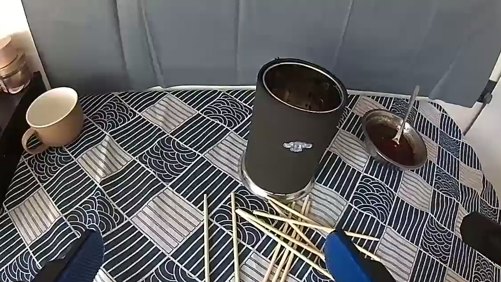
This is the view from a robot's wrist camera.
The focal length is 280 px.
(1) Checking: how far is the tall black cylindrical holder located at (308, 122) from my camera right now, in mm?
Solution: 275 mm
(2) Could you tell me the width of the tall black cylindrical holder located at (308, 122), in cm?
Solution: 9.9 cm
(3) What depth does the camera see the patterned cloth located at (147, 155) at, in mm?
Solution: 422 mm
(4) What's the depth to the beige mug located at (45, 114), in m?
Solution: 0.406 m
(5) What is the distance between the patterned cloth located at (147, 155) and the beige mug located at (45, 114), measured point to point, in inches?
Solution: 7.8 in
